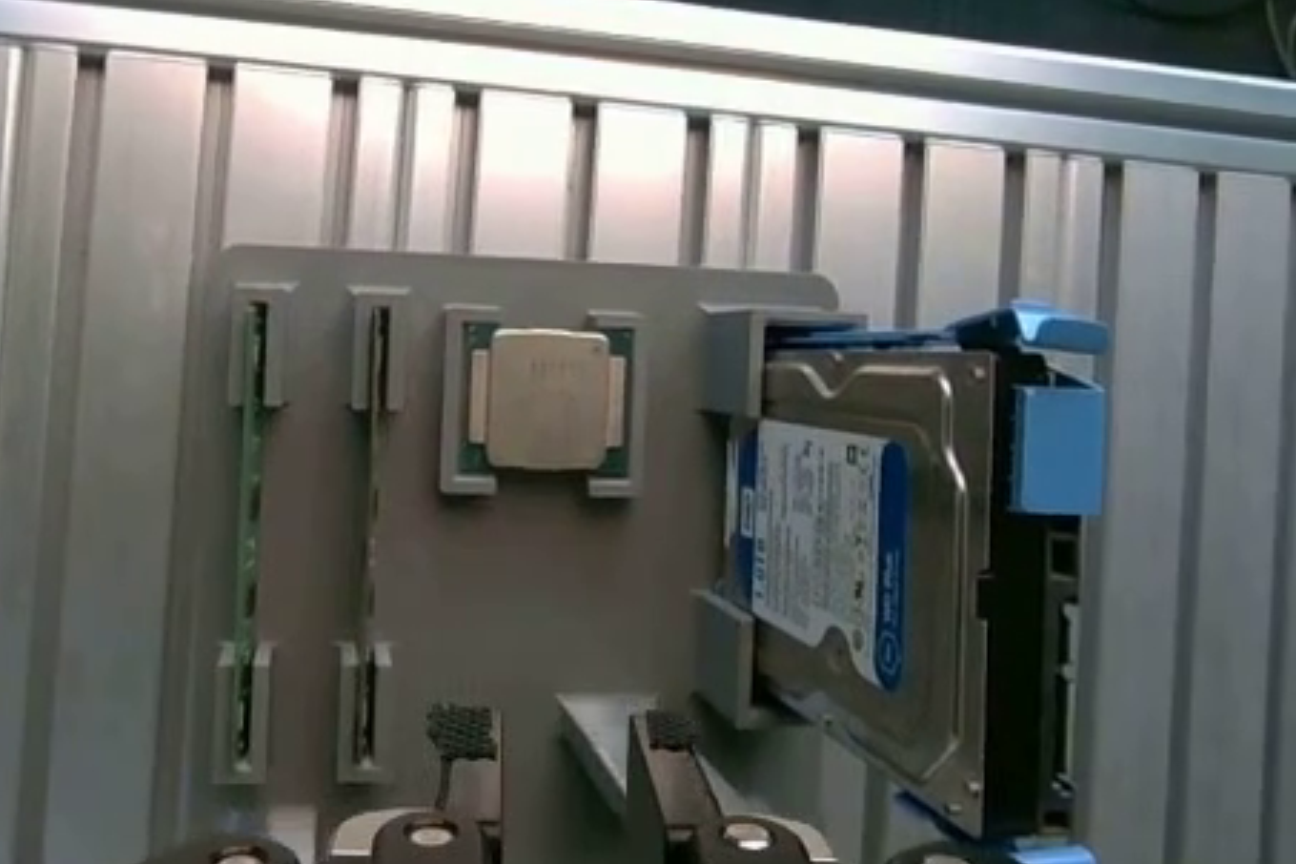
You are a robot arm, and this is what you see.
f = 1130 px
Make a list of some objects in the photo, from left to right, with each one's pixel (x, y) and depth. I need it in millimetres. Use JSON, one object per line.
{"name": "green RAM module", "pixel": [253, 413], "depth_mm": 329}
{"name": "green RAM module", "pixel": [364, 748], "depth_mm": 336}
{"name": "hard disk drive", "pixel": [896, 599], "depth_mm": 261}

